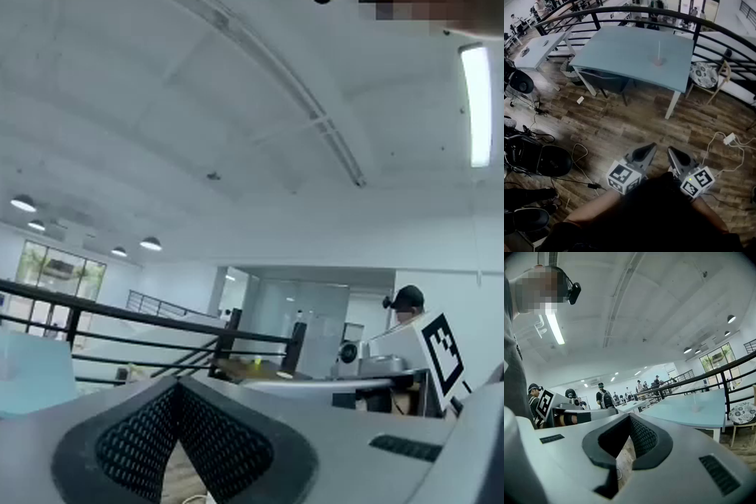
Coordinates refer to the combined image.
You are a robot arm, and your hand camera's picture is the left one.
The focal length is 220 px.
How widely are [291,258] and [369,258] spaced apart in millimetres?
1232

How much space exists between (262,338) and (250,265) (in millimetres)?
2021

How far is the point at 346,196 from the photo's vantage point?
3.53 metres

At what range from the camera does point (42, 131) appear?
2.61m

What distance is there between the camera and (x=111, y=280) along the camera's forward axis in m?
5.83

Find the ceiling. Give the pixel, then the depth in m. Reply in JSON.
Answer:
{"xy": [147, 71], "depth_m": 1.985}

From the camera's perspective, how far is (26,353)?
1.916 ft

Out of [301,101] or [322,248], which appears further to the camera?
[322,248]

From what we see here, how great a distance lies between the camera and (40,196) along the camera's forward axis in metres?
4.39

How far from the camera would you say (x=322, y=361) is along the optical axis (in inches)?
181.92

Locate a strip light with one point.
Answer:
[475, 98]

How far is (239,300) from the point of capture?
5933mm

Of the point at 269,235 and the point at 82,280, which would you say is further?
the point at 82,280

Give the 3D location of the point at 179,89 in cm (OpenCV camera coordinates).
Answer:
(-75.7, -205.7, 229.3)

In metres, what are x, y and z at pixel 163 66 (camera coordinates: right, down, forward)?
(-0.831, -2.171, 1.956)

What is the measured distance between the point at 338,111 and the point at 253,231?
2713mm

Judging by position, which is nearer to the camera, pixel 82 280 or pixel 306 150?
pixel 306 150

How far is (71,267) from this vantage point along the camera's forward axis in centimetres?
522.0

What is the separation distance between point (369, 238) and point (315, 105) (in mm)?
1954
